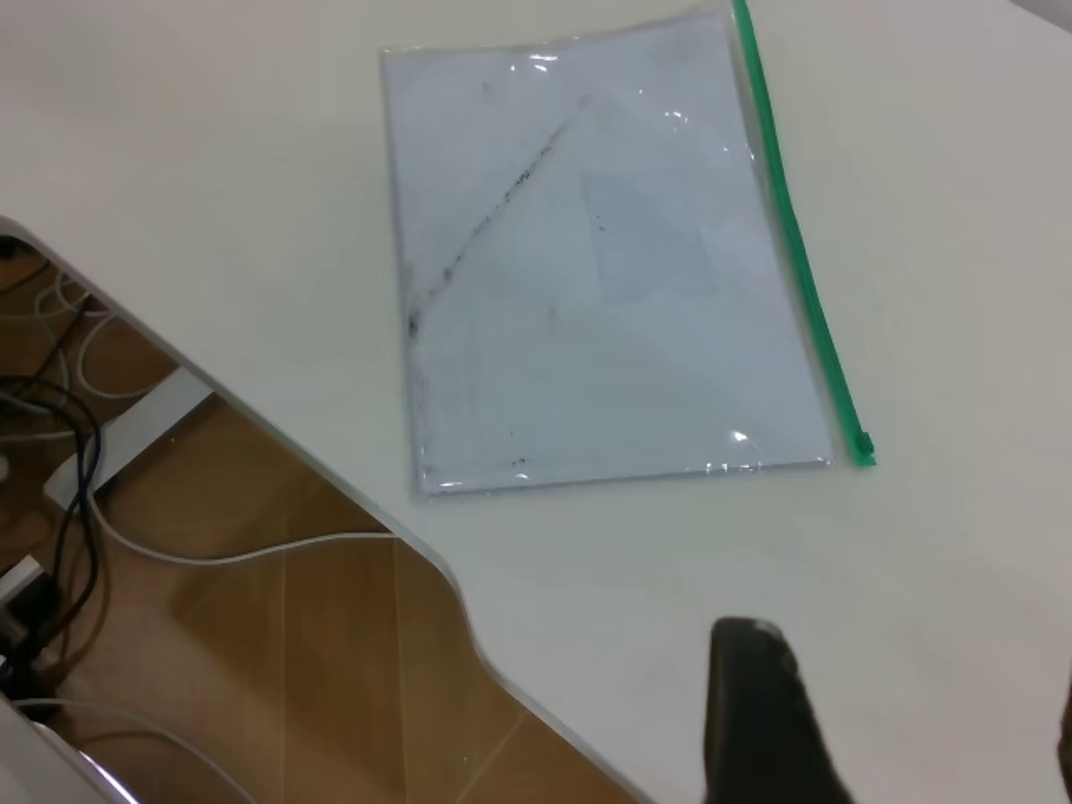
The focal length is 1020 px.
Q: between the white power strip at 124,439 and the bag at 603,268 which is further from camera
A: The white power strip
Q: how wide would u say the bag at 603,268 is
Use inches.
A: ~8.7 inches
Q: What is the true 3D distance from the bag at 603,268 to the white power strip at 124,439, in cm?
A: ~108.6 centimeters
